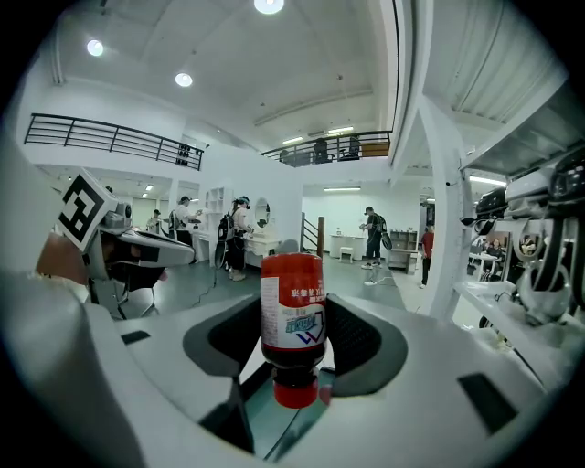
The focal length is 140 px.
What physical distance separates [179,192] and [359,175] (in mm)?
5592

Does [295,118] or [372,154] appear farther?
[295,118]

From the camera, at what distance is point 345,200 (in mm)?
4449

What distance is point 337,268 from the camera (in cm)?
330.8

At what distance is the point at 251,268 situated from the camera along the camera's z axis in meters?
2.96

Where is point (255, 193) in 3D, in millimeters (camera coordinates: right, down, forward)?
(-850, -766, 2856)

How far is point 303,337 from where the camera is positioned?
0.236ft

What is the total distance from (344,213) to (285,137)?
19.001 ft

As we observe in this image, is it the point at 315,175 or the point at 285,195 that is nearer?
the point at 285,195

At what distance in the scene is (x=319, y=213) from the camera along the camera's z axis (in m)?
4.86

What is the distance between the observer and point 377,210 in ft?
13.05

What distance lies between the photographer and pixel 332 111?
4873mm

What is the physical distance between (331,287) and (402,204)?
350.7 cm

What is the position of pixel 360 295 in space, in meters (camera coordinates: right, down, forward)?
(1.069, 1.092, 2.001)

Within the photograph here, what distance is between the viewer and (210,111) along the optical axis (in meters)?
4.17

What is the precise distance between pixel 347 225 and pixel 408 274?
2.36m

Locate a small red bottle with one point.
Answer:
(292,316)

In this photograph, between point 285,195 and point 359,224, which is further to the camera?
point 359,224
